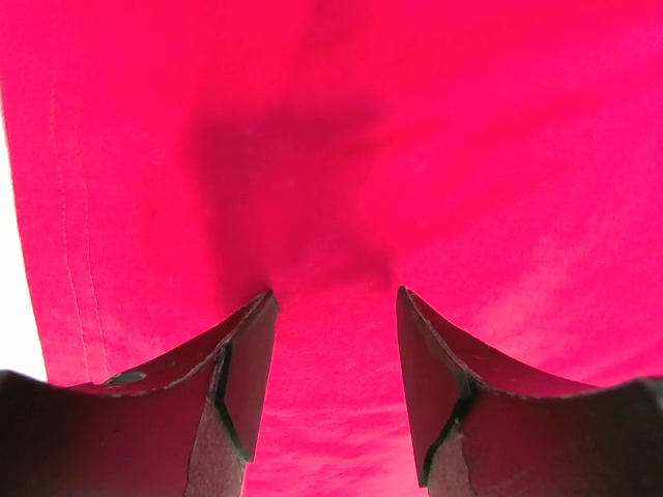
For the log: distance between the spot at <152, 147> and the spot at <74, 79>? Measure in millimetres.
26
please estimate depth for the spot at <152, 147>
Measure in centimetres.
12.4
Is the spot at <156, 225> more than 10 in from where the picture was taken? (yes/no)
No
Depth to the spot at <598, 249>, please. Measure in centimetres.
16.8
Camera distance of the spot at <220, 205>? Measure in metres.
0.136
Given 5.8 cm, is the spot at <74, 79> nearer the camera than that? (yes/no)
No
